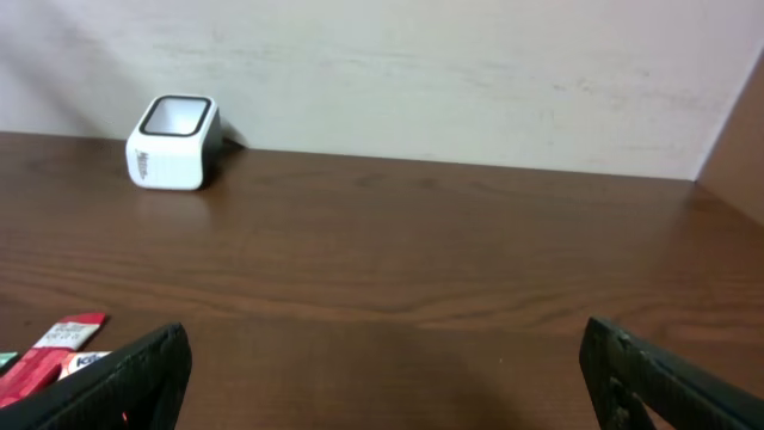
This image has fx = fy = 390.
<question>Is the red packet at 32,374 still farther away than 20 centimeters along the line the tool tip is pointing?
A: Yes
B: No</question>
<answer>B</answer>
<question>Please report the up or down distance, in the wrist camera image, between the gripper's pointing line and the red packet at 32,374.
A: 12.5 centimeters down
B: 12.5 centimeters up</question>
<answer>A</answer>
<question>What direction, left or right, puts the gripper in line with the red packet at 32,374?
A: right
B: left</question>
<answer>B</answer>
